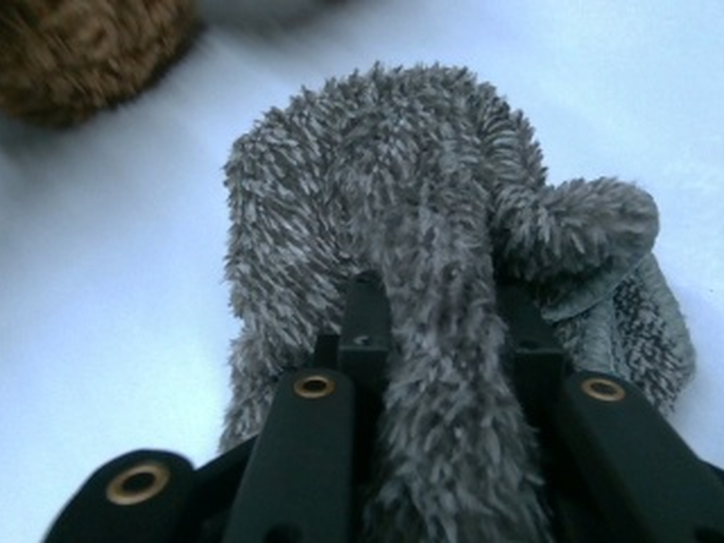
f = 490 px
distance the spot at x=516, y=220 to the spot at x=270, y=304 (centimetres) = 5
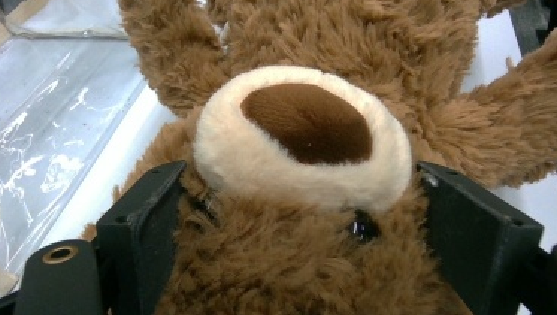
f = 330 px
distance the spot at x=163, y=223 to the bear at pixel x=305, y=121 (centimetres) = 5
